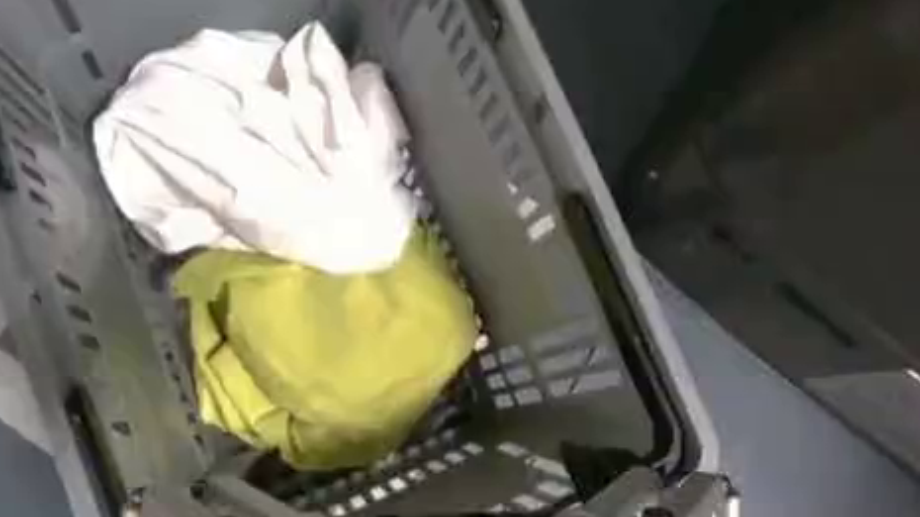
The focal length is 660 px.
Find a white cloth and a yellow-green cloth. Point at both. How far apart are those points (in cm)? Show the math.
White cloth: at (268, 141), depth ≈ 45.3 cm
Yellow-green cloth: at (329, 341), depth ≈ 44.1 cm
Gap in the image plane ≈ 14.5 cm
Depth gap = 45.3 - 44.1 = 1.2 cm
Straight-line distance = √(gap in the image plane² + depth gap²) = √(14.5² + 1.2²) = 14.5 cm
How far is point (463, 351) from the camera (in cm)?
47.5
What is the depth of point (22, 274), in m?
0.289
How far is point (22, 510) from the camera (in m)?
0.469
